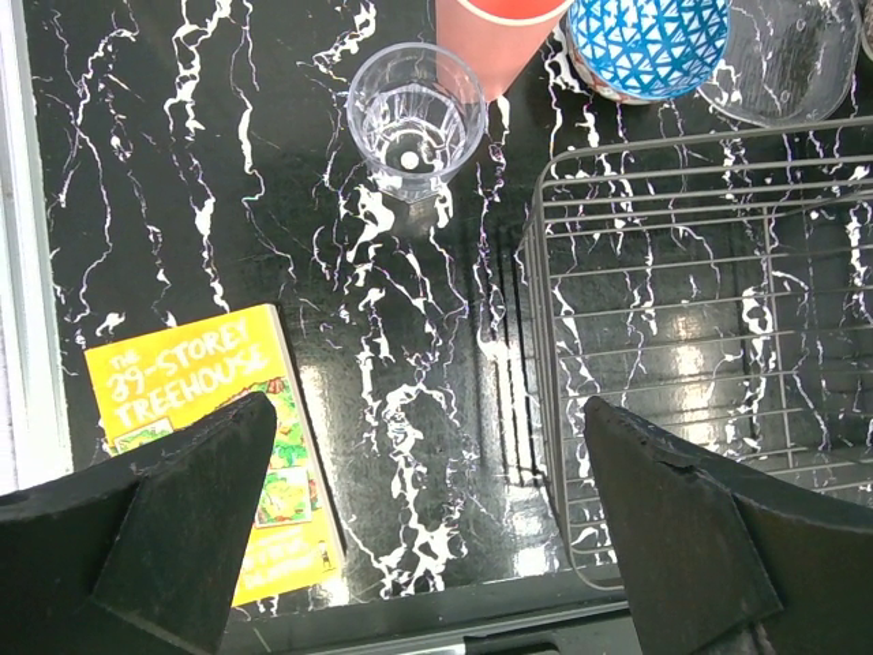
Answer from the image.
Of the two objects the salmon-pink plastic cup and the blue patterned bowl at column 634, row 48, the farther one from the fingertips is the blue patterned bowl.
from the camera's view, the dish rack at column 699, row 266 is, relative to the salmon-pink plastic cup, on the right.
In image terms, the vertical direction the blue patterned bowl at column 634, row 48 must move to reach the dish rack at column 699, row 266 is down.
